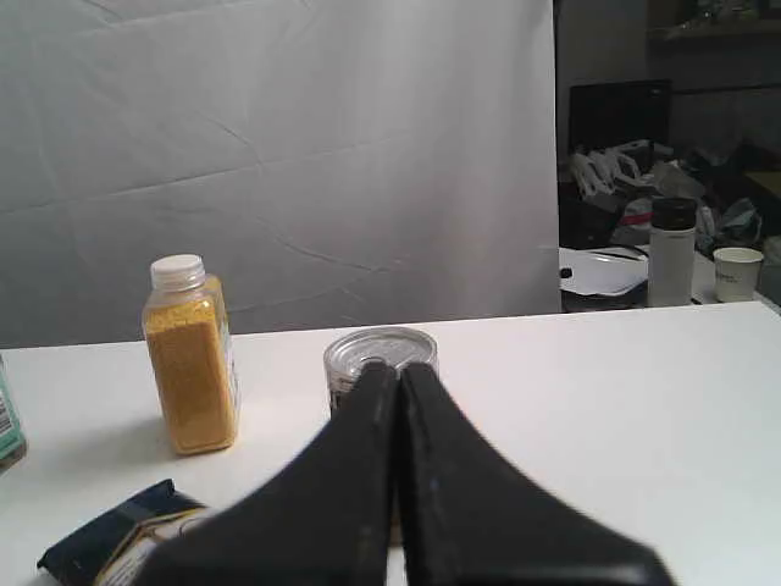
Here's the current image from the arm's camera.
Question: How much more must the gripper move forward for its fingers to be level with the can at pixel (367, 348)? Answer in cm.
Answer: 26 cm

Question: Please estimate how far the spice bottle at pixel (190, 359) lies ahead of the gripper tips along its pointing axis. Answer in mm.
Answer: 330 mm

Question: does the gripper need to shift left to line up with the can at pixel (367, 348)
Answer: yep

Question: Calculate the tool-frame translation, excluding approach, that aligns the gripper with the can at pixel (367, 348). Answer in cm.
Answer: left: 1 cm; down: 12 cm

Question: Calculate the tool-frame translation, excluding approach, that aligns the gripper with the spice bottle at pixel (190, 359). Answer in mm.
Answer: left: 157 mm; down: 164 mm

